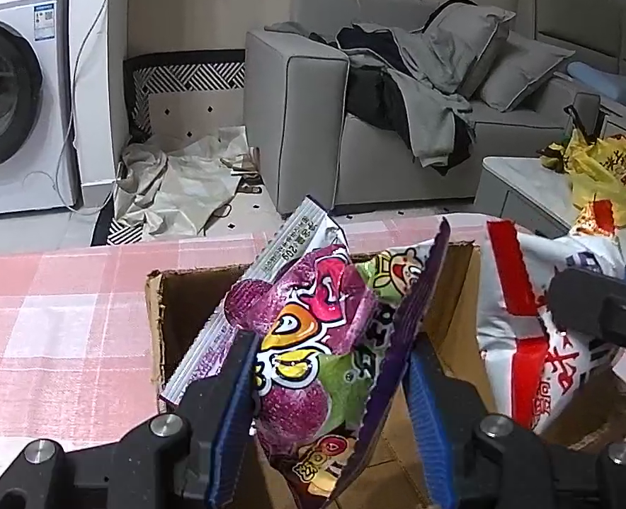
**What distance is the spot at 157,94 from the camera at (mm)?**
2402 mm

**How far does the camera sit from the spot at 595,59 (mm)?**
3026 mm

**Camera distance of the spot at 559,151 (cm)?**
136.2 cm

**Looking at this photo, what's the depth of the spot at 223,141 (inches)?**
98.5 in

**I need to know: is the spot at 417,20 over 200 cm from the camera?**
Yes

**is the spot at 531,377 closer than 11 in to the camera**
Yes

